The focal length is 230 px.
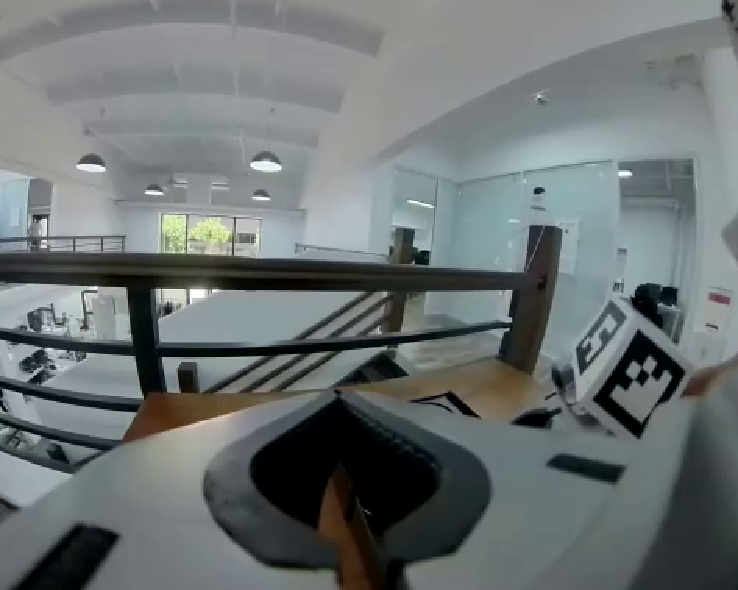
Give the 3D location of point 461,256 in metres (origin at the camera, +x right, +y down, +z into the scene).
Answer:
(1.649, -0.657, 4.103)

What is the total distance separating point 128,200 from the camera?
13.261ft

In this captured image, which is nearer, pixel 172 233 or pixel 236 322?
pixel 236 322

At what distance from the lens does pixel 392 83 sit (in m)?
2.116

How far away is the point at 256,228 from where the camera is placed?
5588 millimetres

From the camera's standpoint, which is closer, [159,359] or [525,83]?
[159,359]

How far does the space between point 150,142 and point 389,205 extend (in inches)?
232.41

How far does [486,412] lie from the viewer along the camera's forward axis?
537 millimetres

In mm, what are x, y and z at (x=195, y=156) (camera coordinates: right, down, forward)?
(-4205, -3380, 4272)

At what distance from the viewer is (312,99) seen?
3337 millimetres

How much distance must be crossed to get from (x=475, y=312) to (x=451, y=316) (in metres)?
0.532

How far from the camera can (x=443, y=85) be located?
1492 mm

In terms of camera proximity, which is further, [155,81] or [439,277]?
[155,81]

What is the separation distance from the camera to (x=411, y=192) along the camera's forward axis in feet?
12.672

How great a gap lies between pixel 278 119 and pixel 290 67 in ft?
4.847

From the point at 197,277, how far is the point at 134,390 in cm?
245.9

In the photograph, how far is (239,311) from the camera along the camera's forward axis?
6.402 feet

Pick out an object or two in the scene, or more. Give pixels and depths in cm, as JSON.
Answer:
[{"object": "metal railing", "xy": [227, 273], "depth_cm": 47.3}]
